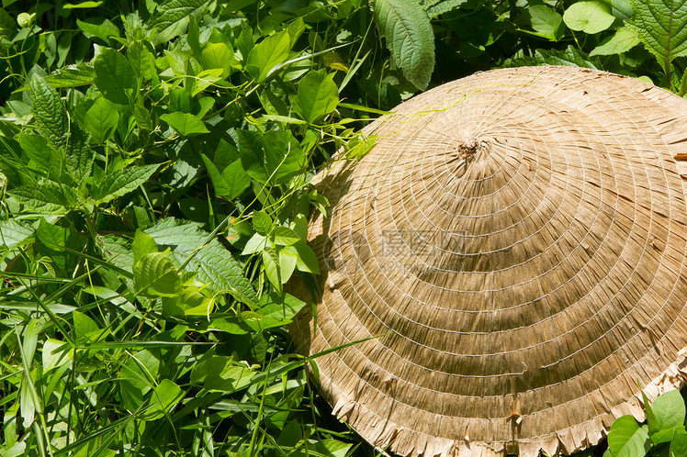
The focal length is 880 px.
the point at (3, 91) camera distance = 107cm.
distance camera to the conical straw hat located at (523, 261) = 73cm.
camera range to the broad green leaf located at (203, 257) = 81cm.
further back: the point at (672, 42) or the point at (540, 271) = The point at (672, 42).
depth of the point at (438, 413) = 76cm.
